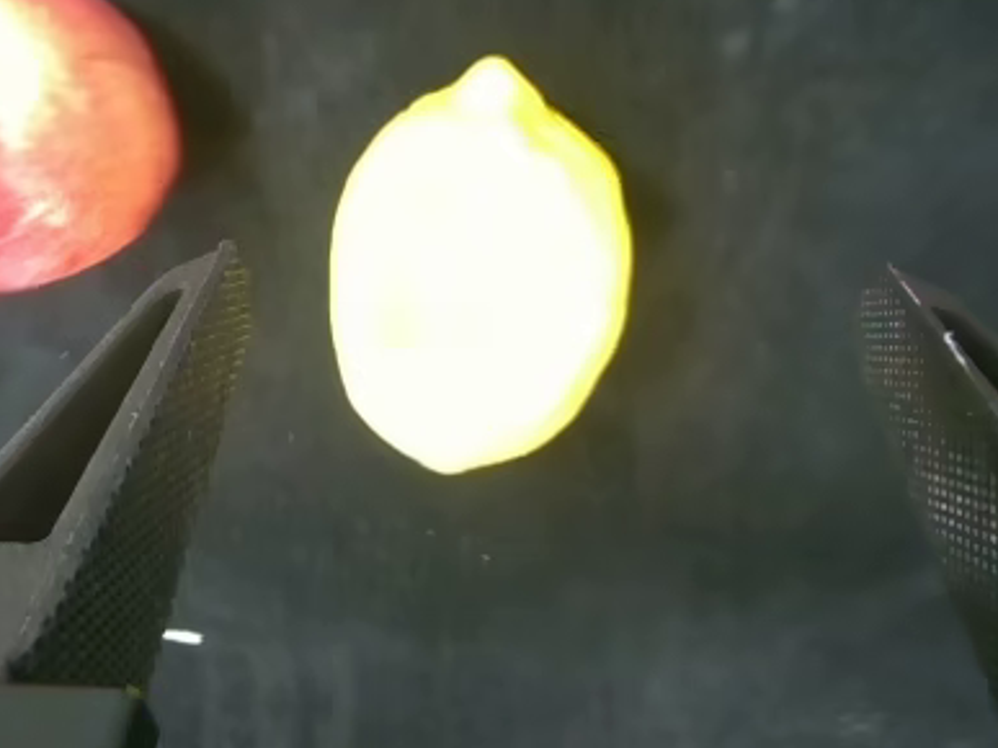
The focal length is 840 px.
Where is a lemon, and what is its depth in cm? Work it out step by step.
Pixel: (480, 264)
Edges: (354, 406), (600, 144)
Apparent size = sqrt((600 - 354)^2 + (406 - 144)^2) = 359 px
Actual size: about 7.1 cm
Distance = focal length * actual size / apparent size = 840 * 7.1 / 359 = 16.6 cm
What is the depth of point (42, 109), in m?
0.155
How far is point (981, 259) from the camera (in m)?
0.192
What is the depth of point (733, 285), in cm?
20.2
